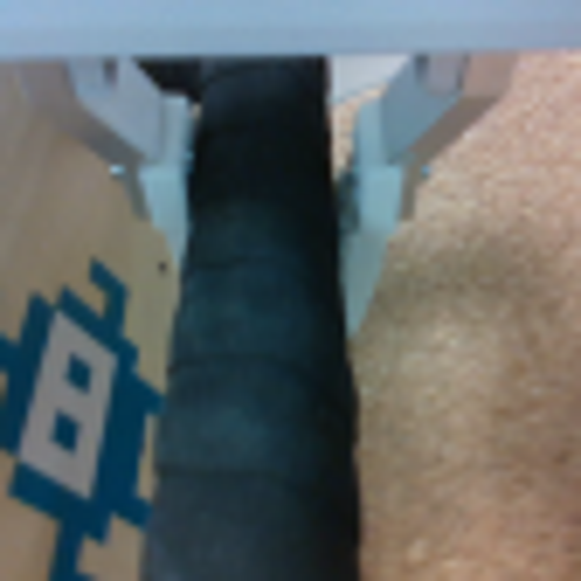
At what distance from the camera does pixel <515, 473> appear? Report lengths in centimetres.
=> 22.3
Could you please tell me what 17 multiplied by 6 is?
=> It is 102.
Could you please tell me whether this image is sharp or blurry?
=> It is rather blurry.
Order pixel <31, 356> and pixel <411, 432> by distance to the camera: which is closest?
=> pixel <31, 356>
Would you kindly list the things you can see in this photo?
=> I can see a long dark wrapped object, pale gripper fingers, a blue-and-white pixel-style design, a light wooden-looking surface and a speckled tan surface.
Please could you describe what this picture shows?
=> A blurry close-up shows a thick, dark, wrapped-looking object extending between two pale gripper fingers, with a blue pixel-style design on a light surface to the left and a speckled tan surface to the right.
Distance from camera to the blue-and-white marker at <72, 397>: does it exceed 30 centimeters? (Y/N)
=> N
